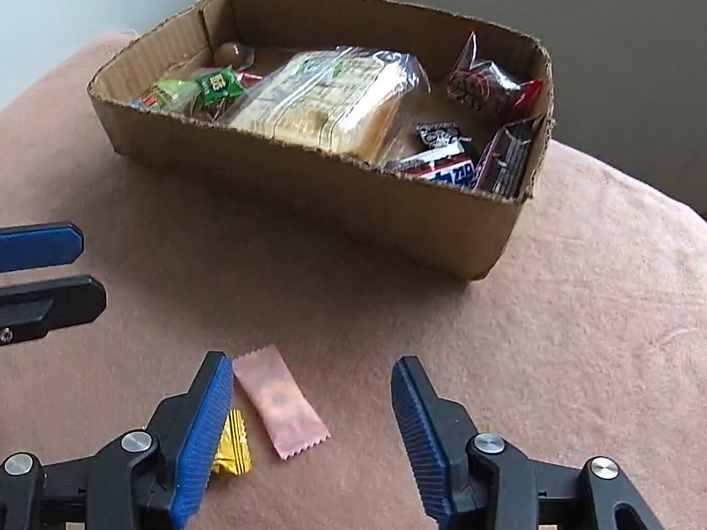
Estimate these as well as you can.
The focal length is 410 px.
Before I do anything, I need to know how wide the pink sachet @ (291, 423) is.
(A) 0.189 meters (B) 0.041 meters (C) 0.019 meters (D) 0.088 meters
C

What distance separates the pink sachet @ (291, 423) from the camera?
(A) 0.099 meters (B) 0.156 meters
B

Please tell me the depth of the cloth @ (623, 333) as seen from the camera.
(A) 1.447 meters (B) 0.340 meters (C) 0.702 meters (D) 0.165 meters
D

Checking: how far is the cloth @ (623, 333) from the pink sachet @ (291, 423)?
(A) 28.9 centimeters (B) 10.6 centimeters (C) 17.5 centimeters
C

